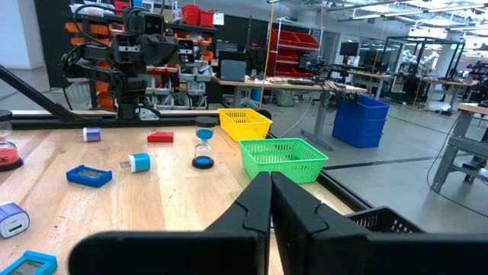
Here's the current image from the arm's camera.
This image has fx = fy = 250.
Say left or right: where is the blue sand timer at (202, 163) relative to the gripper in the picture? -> Left
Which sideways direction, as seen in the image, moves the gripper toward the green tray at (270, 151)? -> Right
